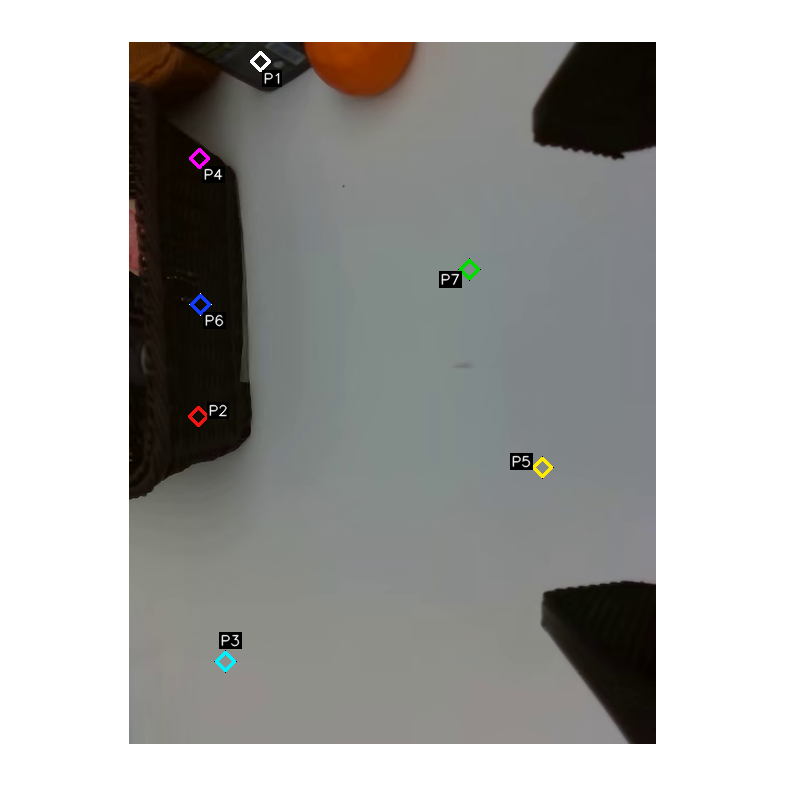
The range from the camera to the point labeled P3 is 54 cm.
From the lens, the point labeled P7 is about 43 cm away.
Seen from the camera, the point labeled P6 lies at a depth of 50 cm.
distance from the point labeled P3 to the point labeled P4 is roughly 40 cm
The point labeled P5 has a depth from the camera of 40 cm.
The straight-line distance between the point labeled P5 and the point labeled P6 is 28 cm.
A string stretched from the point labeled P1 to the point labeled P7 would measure 23 cm.
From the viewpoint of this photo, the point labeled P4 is 52 cm away.
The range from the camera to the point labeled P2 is 49 cm.
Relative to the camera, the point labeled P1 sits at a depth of 50 cm.
